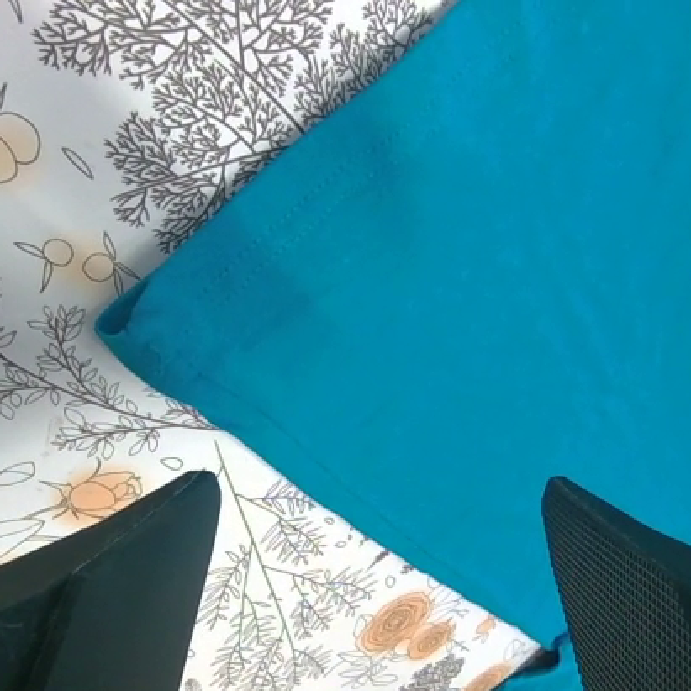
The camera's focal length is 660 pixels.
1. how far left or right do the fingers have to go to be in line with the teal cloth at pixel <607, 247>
right: 8.2 cm
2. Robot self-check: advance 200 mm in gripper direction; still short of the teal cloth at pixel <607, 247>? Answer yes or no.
no
